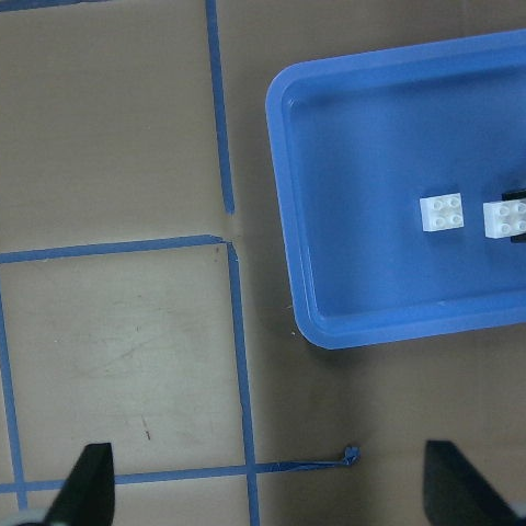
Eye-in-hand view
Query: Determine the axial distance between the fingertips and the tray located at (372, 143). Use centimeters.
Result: 35.1 cm
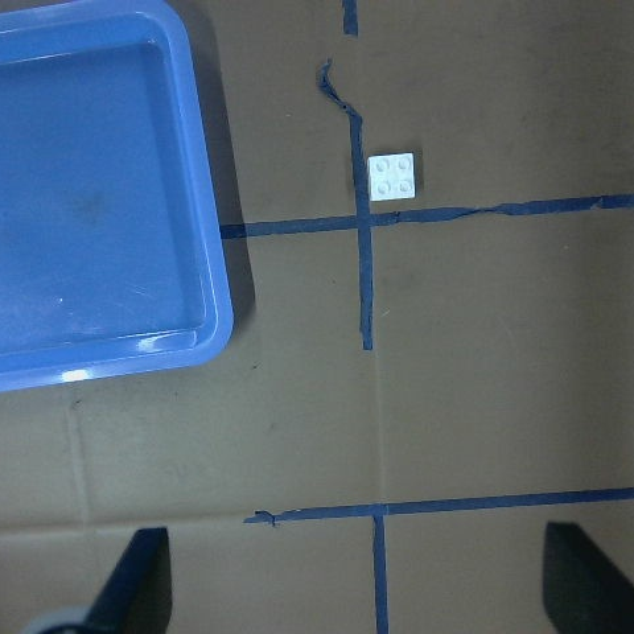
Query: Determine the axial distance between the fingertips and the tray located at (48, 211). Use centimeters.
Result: 32.4 cm
